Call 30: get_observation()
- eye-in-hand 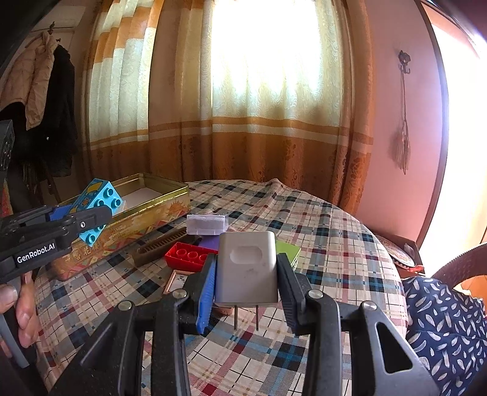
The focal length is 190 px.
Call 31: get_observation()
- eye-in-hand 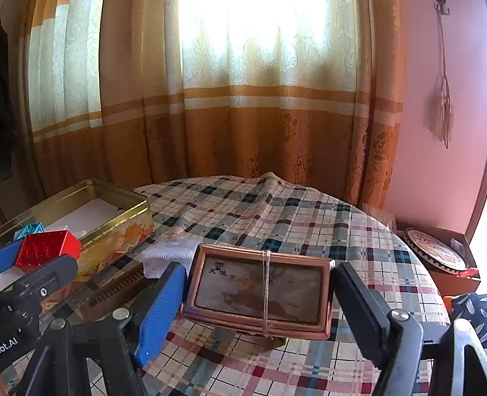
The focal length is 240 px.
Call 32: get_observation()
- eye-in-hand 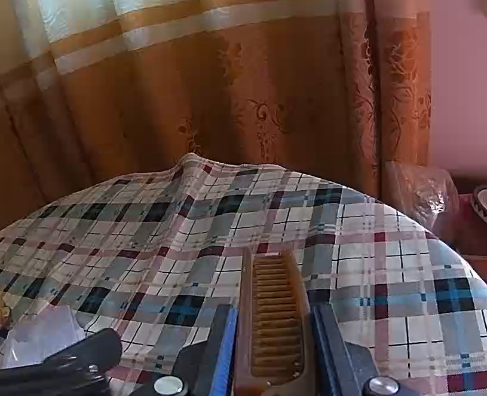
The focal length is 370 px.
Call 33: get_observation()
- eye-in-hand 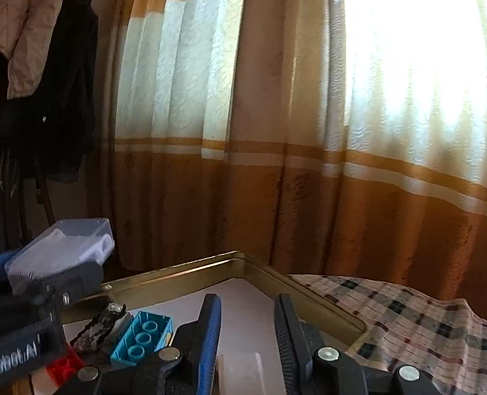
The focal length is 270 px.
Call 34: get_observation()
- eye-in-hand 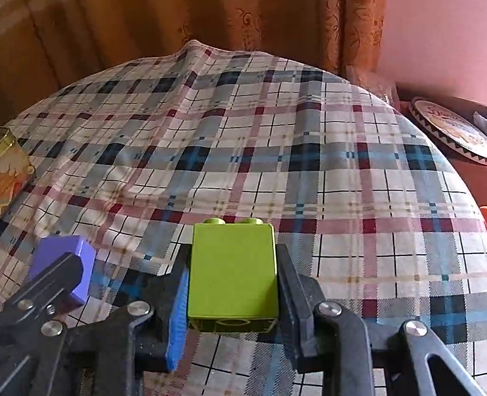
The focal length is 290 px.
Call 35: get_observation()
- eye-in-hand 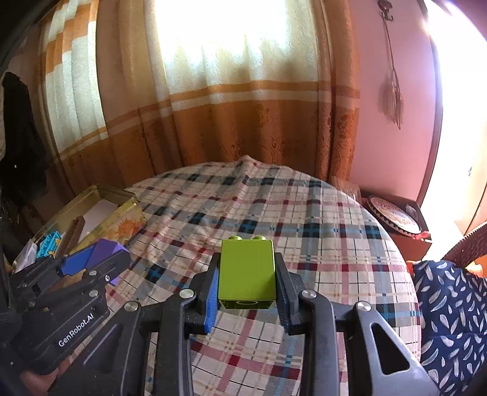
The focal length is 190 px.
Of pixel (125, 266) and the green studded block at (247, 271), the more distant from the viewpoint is pixel (125, 266).
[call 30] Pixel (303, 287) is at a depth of 8.1 centimeters.
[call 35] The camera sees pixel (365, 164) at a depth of 63.3 centimeters.
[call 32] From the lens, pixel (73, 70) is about 58.3 centimeters away.
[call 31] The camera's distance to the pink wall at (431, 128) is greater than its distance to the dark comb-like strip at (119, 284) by 35.7 centimeters.
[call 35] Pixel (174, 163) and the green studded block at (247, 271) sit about 71.3 centimeters from each other.
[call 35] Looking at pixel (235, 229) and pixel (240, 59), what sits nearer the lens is pixel (235, 229).
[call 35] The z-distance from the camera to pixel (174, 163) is 70.9 centimeters.
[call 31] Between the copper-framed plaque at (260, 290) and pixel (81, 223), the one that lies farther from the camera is pixel (81, 223).
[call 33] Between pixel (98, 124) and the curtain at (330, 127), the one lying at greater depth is pixel (98, 124).
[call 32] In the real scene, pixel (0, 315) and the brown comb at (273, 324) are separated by 25.5 centimeters, point to point.
